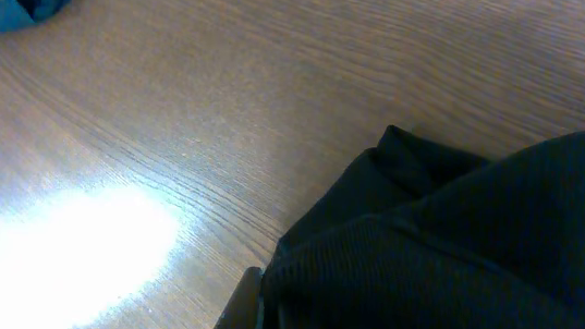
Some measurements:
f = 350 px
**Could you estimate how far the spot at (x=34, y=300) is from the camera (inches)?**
approximately 15.6 in

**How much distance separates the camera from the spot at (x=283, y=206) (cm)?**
approximately 29.1 cm

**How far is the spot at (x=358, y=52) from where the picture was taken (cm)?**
approximately 27.4 cm

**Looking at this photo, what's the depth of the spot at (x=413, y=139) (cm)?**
approximately 25.3 cm

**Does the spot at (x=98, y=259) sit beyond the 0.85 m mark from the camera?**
no

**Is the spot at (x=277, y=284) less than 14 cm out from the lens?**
yes

